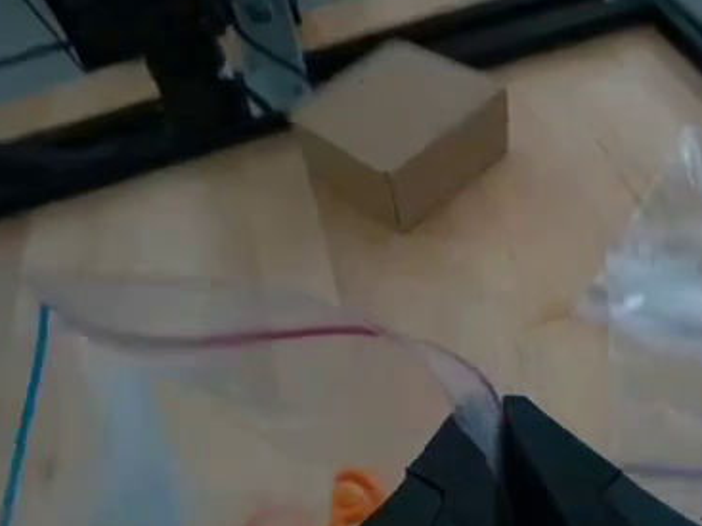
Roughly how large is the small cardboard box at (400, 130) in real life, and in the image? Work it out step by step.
True span ≈ 12.9 cm
Endpoints: (326, 190), (476, 71)
Apparent span = √((476 − 326)² + (190 − 71)²) = 191 px
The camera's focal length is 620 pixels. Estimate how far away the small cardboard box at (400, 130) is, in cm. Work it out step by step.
Depth = focal length × true span ÷ apparent span = 620 × 12.9 ÷ 191 = 41.9 cm
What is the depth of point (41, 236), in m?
0.463
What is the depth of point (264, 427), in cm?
33.4
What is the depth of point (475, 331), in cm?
35.1
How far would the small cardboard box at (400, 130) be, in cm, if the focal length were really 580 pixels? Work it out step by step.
Depth = focal length × true span ÷ apparent span = 580 × 12.9 ÷ 191 = 39.2 cm
